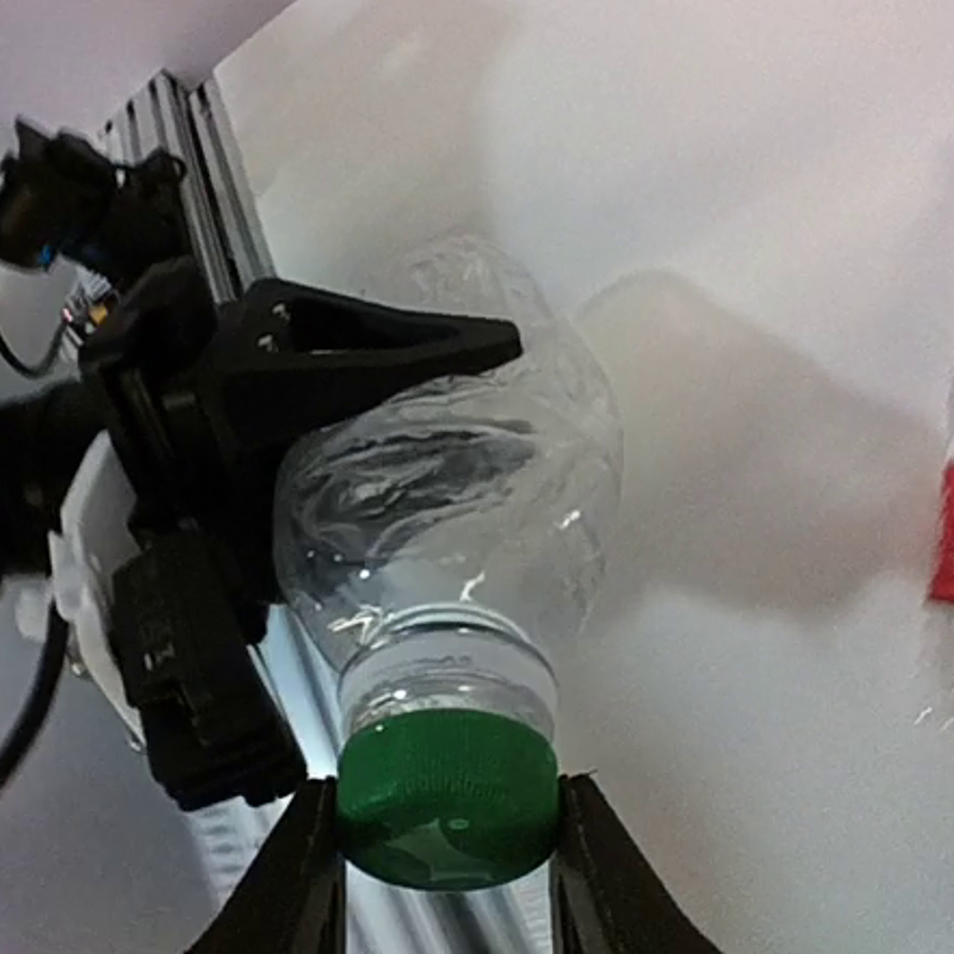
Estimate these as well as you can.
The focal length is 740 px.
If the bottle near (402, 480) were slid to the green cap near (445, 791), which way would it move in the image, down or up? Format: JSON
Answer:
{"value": "down"}
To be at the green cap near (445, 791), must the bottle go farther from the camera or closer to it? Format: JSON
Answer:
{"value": "closer"}
